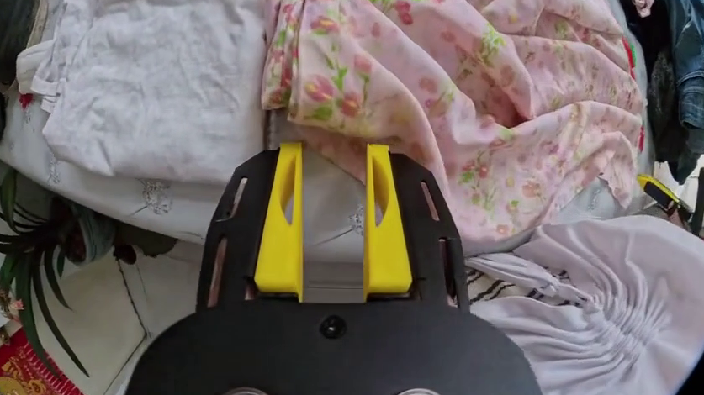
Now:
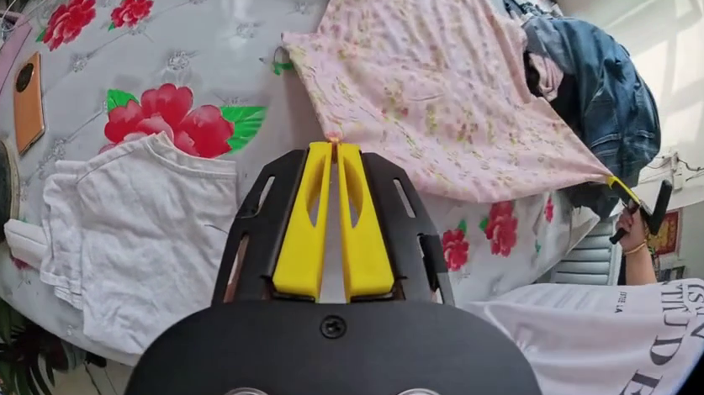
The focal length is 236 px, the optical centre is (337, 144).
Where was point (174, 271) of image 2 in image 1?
[183, 38]
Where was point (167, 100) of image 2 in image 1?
out of view
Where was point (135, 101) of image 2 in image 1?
out of view
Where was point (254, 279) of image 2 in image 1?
on the gripper
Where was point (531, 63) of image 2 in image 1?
out of view
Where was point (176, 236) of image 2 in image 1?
out of view
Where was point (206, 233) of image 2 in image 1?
out of view
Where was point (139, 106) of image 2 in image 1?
out of view
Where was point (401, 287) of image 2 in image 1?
on the gripper
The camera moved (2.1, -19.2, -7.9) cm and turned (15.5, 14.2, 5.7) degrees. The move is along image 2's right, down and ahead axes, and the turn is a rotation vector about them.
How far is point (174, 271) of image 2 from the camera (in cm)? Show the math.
Same point in image 1: (183, 38)
Lens distortion: too large to triangulate
Estimated depth ≈ 22.7 cm
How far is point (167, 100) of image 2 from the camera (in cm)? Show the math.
Same point in image 1: out of view, so can't triangulate
Estimated depth ≈ 28.8 cm
